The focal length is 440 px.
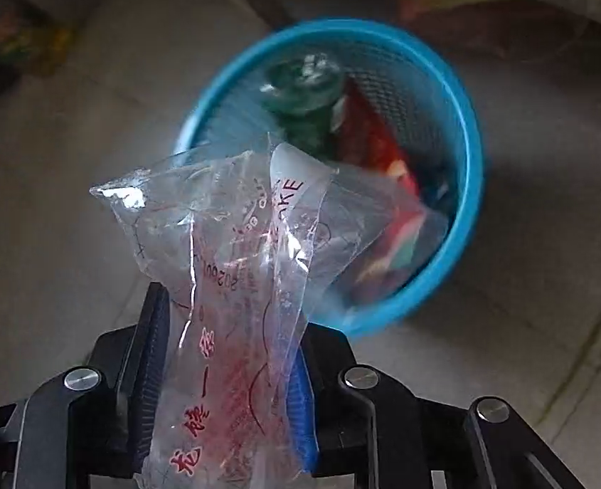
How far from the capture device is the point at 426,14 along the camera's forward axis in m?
0.393

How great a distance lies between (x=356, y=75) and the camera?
350 millimetres

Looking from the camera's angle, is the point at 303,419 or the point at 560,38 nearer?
the point at 303,419

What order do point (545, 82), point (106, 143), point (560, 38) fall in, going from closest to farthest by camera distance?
point (560, 38)
point (545, 82)
point (106, 143)

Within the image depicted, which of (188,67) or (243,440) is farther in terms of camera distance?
(188,67)

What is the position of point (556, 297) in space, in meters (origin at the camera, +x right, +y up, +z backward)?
(0.273, -0.062, -0.404)

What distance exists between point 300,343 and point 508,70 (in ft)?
1.593

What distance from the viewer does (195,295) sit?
10.4 centimetres

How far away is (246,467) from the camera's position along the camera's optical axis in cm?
10.4

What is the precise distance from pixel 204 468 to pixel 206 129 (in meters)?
0.328

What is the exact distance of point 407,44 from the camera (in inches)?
11.54

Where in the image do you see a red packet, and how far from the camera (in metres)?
[378,142], 0.349 metres

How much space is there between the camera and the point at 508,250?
1.423ft

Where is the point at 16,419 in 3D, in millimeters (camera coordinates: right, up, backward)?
(-52, -36, -66)

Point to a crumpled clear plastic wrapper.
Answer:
[236,263]

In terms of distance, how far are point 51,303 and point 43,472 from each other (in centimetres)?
79.0

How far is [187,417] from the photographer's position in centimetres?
10.1

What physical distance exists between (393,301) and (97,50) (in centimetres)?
84.1

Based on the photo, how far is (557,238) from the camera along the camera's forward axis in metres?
0.411

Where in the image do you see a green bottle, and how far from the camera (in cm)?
(304, 107), 32.7 cm
